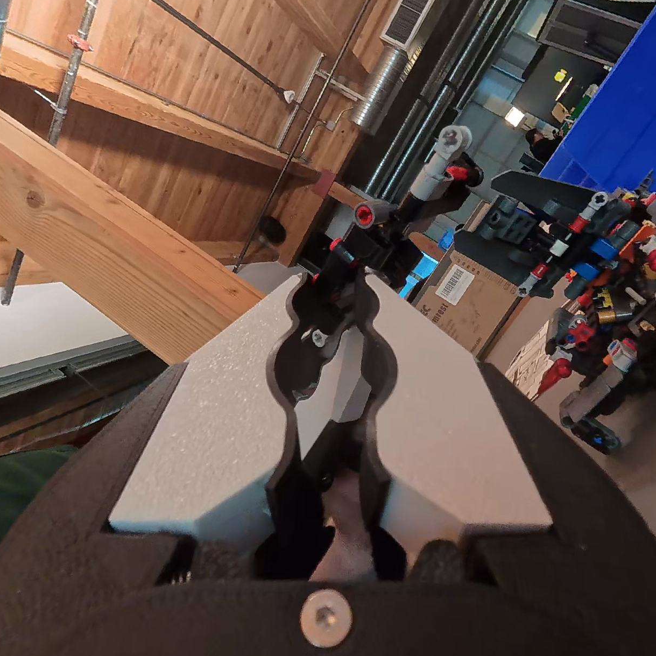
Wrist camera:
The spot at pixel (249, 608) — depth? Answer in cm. 5.1
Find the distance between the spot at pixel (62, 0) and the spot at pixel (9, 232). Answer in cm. 225.8
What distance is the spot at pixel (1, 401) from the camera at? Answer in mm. 2939
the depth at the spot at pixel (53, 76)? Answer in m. 2.163
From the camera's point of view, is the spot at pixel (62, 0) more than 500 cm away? Nope
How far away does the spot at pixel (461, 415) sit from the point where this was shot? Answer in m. 0.082
